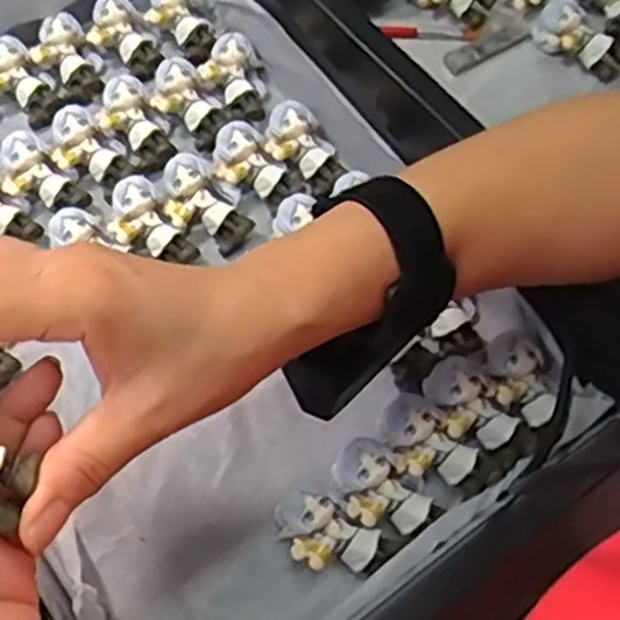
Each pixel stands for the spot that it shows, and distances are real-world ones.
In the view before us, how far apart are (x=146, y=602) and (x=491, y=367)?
0.213 metres

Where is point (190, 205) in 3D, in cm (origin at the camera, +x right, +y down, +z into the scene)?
(-7.0, -6.0, 45.9)

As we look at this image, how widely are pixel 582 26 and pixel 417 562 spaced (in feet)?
1.141

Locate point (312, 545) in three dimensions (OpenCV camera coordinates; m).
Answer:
(0.001, 0.111, 0.375)

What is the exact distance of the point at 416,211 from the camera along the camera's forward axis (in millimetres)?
326

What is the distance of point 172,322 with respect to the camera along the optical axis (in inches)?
10.26

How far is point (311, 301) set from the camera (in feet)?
0.970

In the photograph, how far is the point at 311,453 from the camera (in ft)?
1.365

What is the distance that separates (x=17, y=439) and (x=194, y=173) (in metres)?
0.236

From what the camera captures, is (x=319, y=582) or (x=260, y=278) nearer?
(x=260, y=278)

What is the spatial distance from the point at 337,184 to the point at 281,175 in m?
0.033

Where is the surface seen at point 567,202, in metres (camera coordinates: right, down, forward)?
(0.102, -0.043, 0.333)

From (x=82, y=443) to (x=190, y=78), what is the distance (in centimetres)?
30.7

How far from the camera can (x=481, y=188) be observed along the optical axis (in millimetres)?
328

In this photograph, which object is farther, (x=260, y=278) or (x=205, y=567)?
(x=205, y=567)

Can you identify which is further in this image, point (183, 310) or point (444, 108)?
point (444, 108)

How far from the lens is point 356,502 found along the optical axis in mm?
392

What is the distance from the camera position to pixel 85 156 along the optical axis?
46.8 centimetres

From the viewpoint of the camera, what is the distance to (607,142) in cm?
33.9

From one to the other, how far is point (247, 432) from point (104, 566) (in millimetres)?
98

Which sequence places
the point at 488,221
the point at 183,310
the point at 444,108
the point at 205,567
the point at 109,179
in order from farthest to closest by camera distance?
the point at 109,179, the point at 444,108, the point at 205,567, the point at 488,221, the point at 183,310

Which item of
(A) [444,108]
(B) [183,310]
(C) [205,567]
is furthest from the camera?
(A) [444,108]

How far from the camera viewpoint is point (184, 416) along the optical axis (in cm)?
26.4
